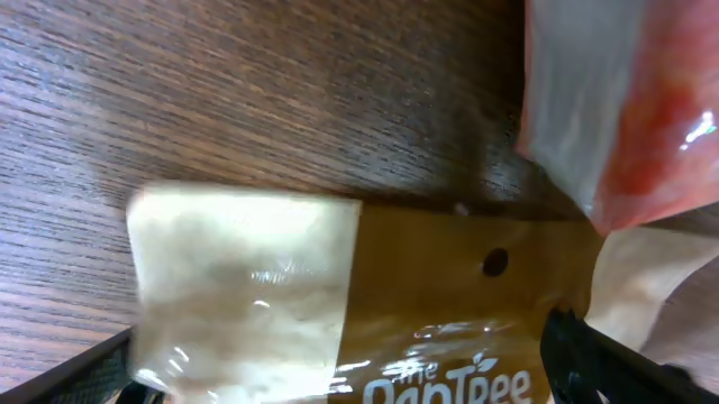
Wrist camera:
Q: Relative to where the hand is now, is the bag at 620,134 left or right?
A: Right.
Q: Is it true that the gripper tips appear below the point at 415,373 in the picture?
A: No.
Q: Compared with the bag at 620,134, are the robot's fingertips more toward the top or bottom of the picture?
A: Bottom.
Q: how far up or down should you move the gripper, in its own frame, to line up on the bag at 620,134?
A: Up 0.058 m.
